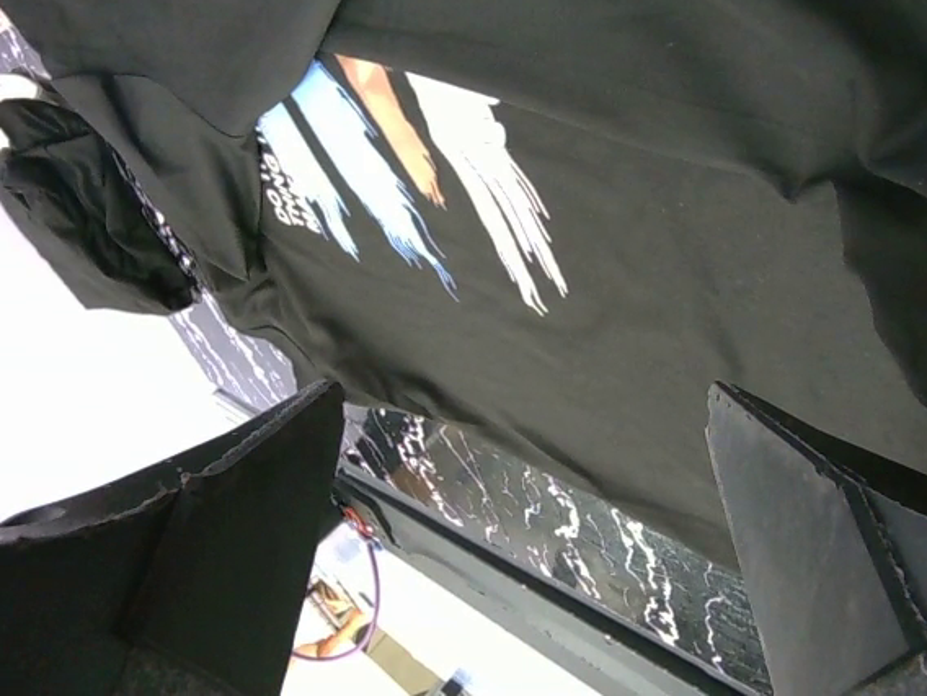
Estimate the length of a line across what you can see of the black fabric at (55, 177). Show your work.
Real size ~ 22.4 cm
Edges: (8, 102), (139, 311)
Size in the image = sqrt((139 - 8)**2 + (311 - 102)**2) = 247 px
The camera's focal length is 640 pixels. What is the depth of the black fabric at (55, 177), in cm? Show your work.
Distance from the camera = focal length * real size / size in the image = 640 * 22.4 / 247 = 58.0 cm
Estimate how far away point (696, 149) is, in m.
0.197
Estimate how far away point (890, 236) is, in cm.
17.4
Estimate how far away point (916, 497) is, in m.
0.080
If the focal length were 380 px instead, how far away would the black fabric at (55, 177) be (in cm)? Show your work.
Distance from the camera = focal length * real size / size in the image = 380 * 22.4 / 247 = 34.5 cm
